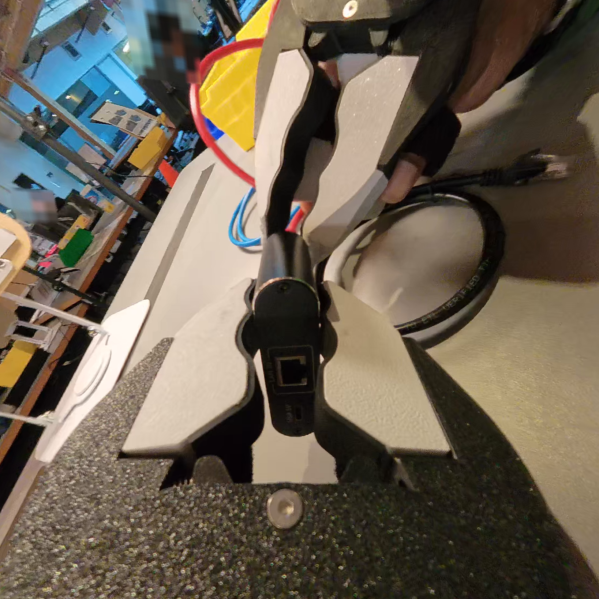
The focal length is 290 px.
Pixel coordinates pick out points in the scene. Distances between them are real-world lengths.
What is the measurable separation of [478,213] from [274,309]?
0.494 feet

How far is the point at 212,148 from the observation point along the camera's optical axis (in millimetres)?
246

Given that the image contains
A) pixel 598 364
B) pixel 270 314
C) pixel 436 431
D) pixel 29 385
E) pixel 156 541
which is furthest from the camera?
pixel 29 385

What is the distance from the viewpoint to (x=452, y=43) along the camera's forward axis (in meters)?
0.109

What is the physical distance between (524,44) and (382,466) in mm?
207

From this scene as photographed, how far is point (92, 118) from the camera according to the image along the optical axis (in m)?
2.451

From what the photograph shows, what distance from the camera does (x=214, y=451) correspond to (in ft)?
0.213

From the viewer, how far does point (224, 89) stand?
422 millimetres

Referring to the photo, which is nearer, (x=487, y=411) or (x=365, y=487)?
(x=365, y=487)

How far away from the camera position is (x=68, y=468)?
5.6 cm

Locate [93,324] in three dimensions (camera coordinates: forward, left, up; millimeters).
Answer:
(442, 320, -40)

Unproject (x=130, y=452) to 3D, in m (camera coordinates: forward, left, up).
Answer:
(0.060, 0.036, -0.032)

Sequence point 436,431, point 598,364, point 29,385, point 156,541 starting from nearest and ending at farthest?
point 156,541 → point 436,431 → point 598,364 → point 29,385

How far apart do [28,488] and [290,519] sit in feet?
1.655

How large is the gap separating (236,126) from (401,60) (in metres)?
0.424

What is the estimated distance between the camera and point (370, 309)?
4.24 inches

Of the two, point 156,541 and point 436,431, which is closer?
point 156,541

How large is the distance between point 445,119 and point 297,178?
0.070m

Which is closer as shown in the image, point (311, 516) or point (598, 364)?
point (311, 516)

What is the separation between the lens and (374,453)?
6.3 centimetres

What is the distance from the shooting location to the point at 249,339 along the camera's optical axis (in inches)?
4.04

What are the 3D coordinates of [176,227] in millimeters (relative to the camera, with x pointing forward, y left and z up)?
(544, 230, 133)

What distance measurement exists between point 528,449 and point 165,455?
0.131 meters
